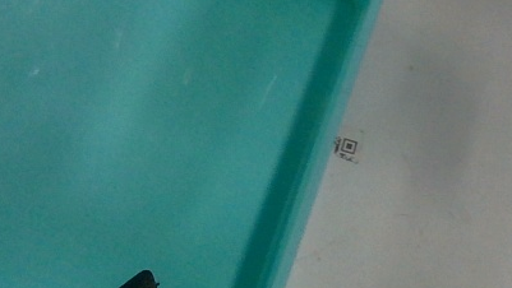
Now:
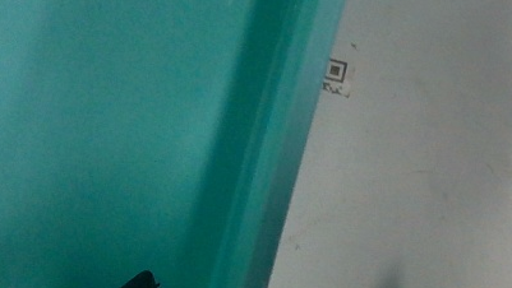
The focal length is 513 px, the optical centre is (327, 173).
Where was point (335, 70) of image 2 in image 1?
[349, 146]
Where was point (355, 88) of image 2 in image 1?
[362, 158]
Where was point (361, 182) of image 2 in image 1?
[363, 220]
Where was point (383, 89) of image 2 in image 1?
[380, 160]
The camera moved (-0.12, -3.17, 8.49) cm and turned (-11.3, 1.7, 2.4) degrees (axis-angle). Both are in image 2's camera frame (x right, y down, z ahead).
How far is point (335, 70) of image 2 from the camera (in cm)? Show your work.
Match in image 1: (349, 146)
Lens distortion: small
With the camera's turn undone = (349, 146) rotated by (11.3, -1.7, -2.4) degrees = (331, 42)
Disparity in y = 42 - 70 = -28 px
Pixels from centre = 42 - 173 = -131 px
Depth = (focal length * move down - pixels from centre * move ahead) / disparity = (513 * (-3.17) - (-131) * 8.49) / (-28) = (-1626.21 - (-1112.19)) / (-28) = -514.02 / (-28) = 18.4 cm
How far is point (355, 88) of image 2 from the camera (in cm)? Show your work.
Match in image 1: (362, 158)
Lens distortion: small
With the camera's turn undone = (362, 158) rotated by (11.3, -1.7, -2.4) degrees = (345, 54)
Disparity in y = 54 - 88 = -34 px
Pixels from centre = 54 - 173 = -119 px
Depth = (focal length * move down - pixels from centre * move ahead) / disparity = (513 * (-3.17) - (-119) * 8.49) / (-34) = (-1626.21 - (-1010.31)) / (-34) = -615.9 / (-34) = 18.1 cm
